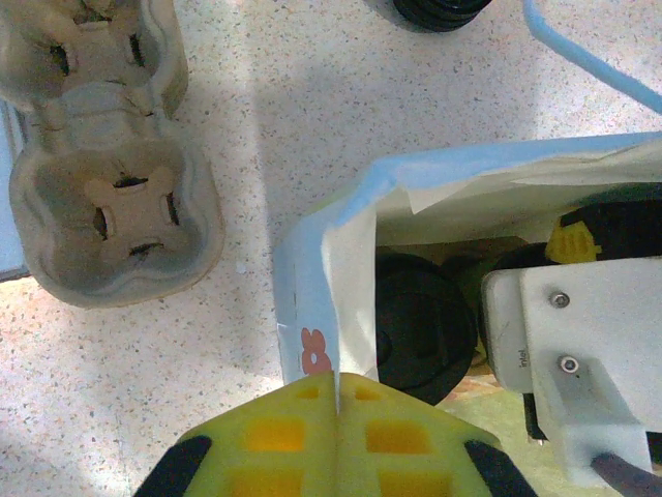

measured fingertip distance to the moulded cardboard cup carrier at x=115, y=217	0.228 m
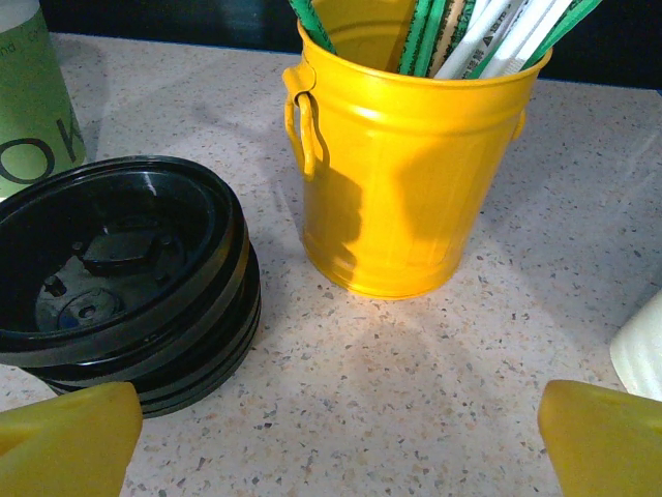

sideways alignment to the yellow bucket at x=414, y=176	0.028 m right
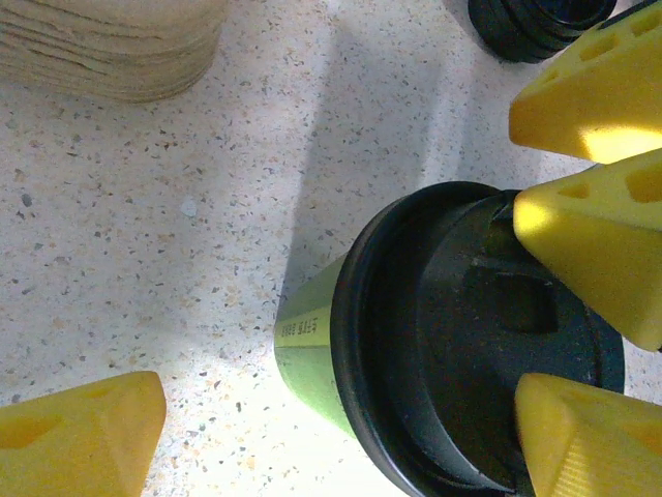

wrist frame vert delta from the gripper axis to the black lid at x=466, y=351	0.012 m up
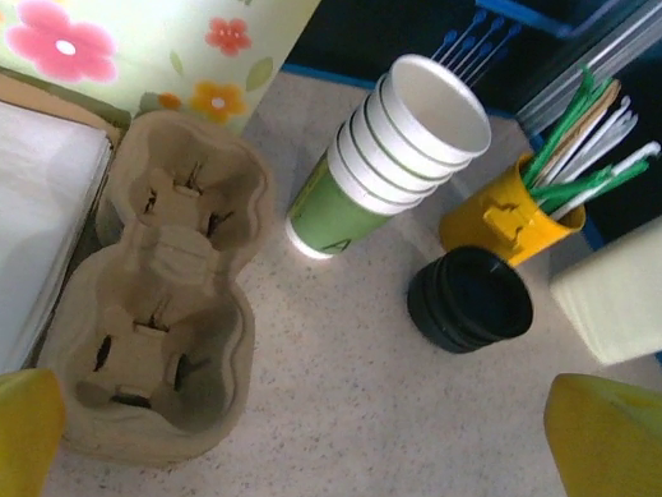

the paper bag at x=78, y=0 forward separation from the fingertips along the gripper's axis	0.247 m
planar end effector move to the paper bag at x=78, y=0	0.133 m left, 0.054 m up
